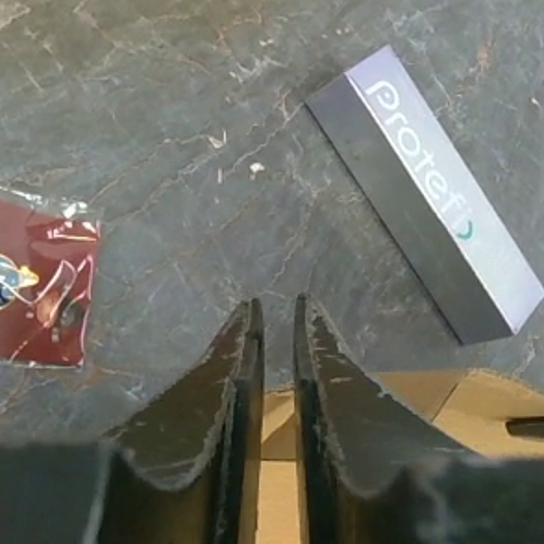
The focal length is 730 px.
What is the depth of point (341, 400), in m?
0.094
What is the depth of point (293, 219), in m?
0.374
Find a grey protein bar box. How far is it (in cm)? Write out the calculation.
Location: (372, 111)
Edges: (347, 73), (515, 332)
Size in the image = sqrt((515 - 347)**2 + (332 - 73)**2) = 309 px
True size ~ 16.5 cm
Distance = focal length * true size / size in the image = 730 * 16.5 / 309 = 39.0 cm
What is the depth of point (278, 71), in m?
0.397
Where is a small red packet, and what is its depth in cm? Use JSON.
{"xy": [2, 274], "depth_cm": 27.5}
